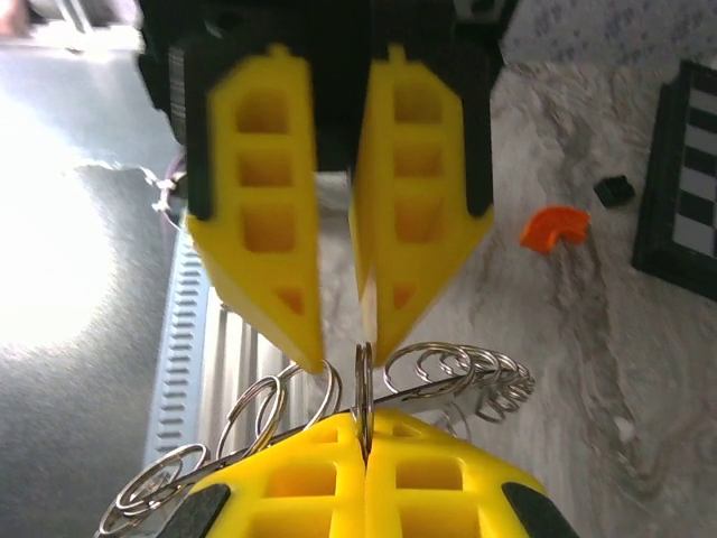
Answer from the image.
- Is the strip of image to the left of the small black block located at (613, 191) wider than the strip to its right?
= yes
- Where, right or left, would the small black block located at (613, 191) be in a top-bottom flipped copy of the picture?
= right
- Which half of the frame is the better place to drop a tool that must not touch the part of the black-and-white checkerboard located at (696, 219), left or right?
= left
